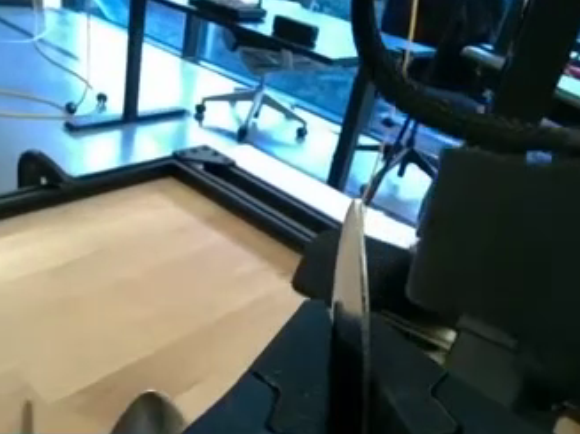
Say the depth of point column 38, row 222. Answer in centimeters. No need to be exact.
Answer:
59 cm
Is it more than 200 cm from the camera to point column 329, row 101?
Answer:
yes
Kindly provide the distance between point column 156, row 383 and point column 62, row 75. Answer in centimeters. No need to be exact.
Answer:
374 cm
Estimate the distance from the camera to point column 78, row 356. Answer in centimeters. No need to be exact.
Answer:
44 cm
